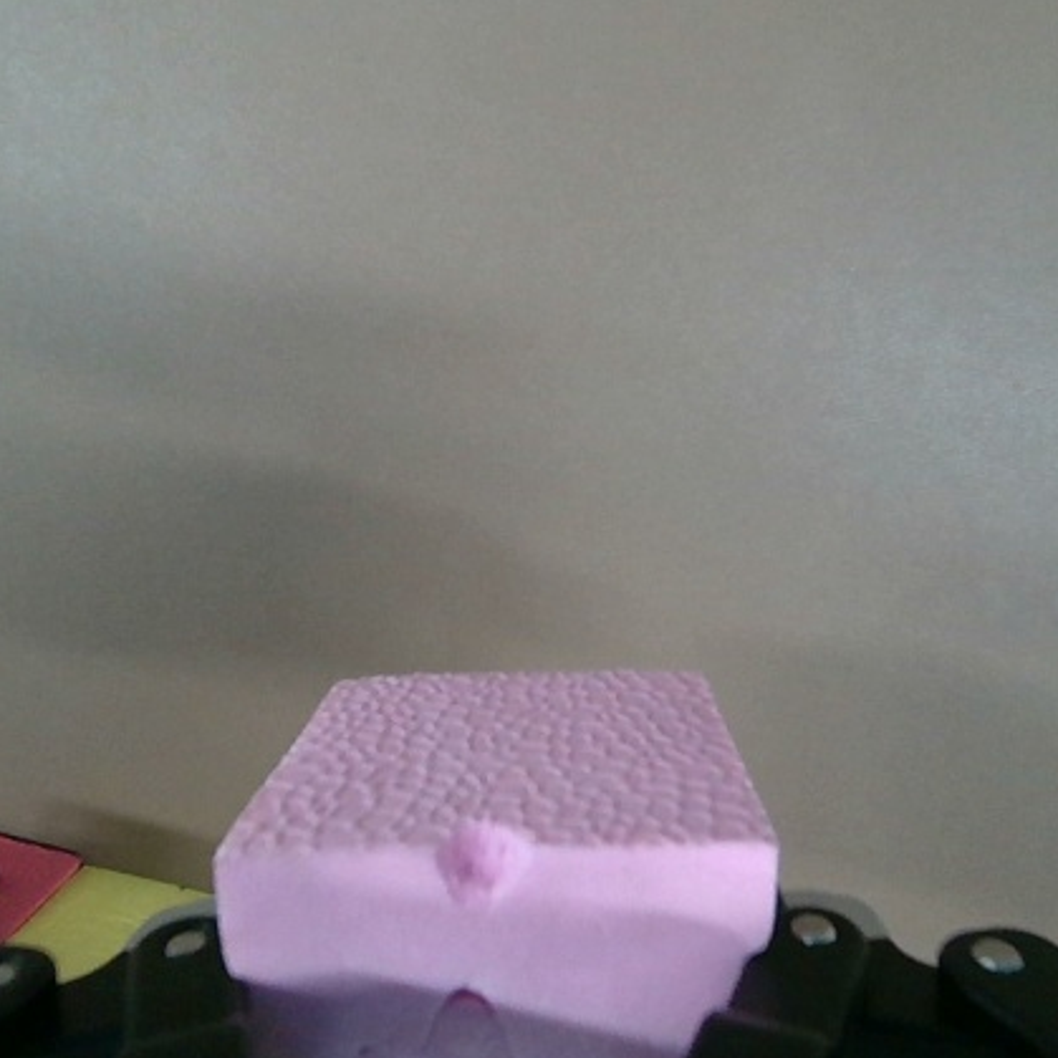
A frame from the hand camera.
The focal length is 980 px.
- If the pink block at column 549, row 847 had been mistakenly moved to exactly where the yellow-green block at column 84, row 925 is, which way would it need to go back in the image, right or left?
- Right
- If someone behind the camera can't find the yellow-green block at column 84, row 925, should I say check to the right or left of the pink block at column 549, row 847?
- Left
